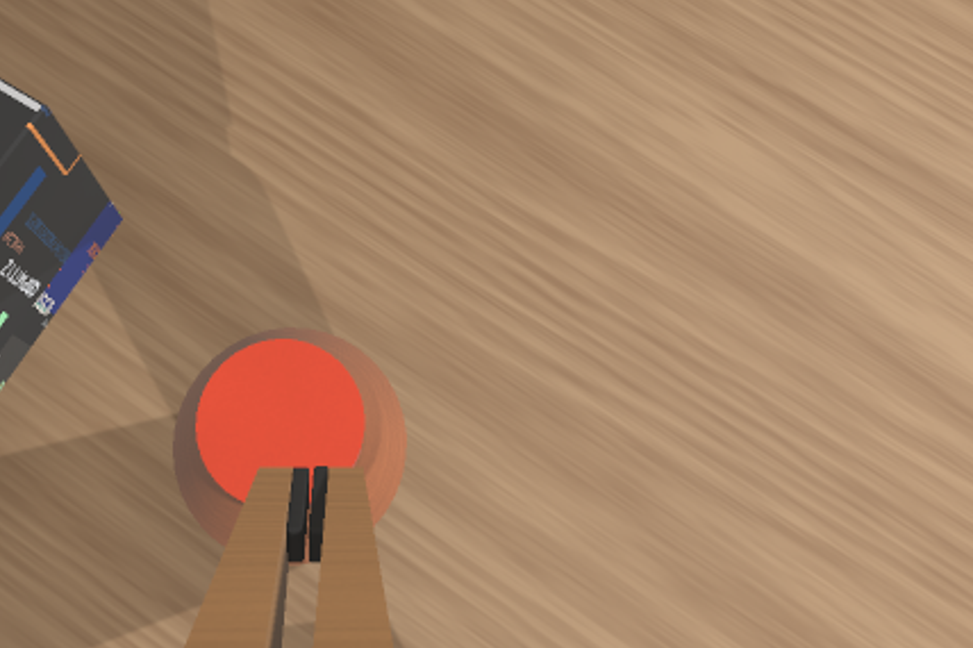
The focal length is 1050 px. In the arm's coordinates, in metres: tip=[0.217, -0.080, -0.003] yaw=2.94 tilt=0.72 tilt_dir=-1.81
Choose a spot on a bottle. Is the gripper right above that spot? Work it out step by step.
Bottle: pixel (285, 424)
Spot straight below the gripper: (315, 489)
Gap right in the picture ≈ -0.005 m
Gap up in the picture ≈ 0.011 m
Picture right, in the arm's axes = (cos(yaw), sin(yaw)) = (cos(2.94), sin(2.94)) = (-0.980, 0.200)
Picture up, in the arm's axes = (-sin(yaw), cos(yaw)) = (-0.200, -0.980)
Move = gap right × picture right + gap up × picture up = -0.005 × (-0.980, 0.200) + 0.011 × (-0.200, -0.980) = (0.003, -0.012) m
Goal = tip + move = (0.217, -0.080) + (0.003, -0.012) = (0.220, -0.092) m
Length of the move = √(0.003² + (-0.012)²) = 0.012 m
Lined up (within 0.02 m)? 0.012 < 0.02, so yes
